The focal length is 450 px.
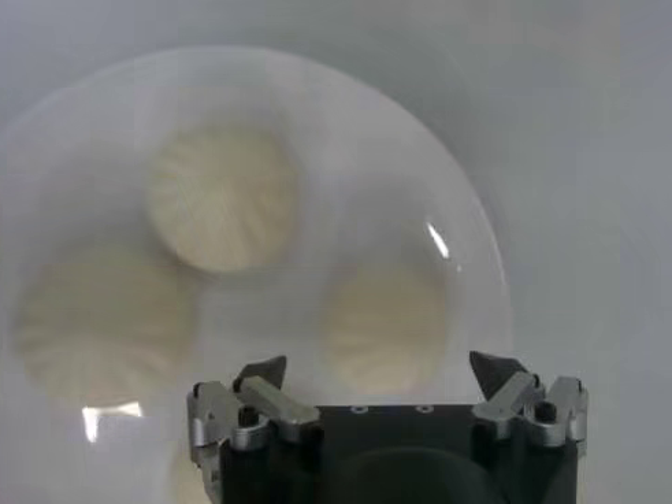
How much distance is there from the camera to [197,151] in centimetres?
25.3

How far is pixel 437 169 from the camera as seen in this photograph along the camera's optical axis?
0.272 meters

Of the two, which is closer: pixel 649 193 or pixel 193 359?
pixel 193 359

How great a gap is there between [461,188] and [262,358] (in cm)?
15.7

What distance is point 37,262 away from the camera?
0.232 meters

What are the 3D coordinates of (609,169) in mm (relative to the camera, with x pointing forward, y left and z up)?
(336, -211, 64)

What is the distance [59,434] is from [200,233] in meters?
0.125

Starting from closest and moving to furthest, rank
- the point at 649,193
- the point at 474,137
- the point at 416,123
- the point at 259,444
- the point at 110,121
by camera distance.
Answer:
1. the point at 259,444
2. the point at 110,121
3. the point at 416,123
4. the point at 474,137
5. the point at 649,193

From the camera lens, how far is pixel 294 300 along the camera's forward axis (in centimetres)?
26.9

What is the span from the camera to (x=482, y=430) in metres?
0.150

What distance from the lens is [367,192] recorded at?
27.7 centimetres

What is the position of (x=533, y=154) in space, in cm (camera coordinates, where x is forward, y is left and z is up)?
(31.9, -14.3, 7.1)

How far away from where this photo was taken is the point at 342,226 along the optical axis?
0.909ft

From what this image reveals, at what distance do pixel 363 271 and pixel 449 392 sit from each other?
9.6cm

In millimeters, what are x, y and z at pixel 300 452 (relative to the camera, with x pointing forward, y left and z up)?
(142, 11, -64)

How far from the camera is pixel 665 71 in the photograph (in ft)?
1.155

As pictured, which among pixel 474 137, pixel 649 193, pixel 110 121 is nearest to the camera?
pixel 110 121

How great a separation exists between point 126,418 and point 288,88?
0.200 meters

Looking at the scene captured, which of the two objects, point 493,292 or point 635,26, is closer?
point 493,292

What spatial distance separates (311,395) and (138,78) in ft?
0.644

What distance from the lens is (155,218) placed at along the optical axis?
250mm

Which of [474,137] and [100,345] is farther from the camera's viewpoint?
[474,137]

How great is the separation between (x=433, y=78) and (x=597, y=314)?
0.212 m
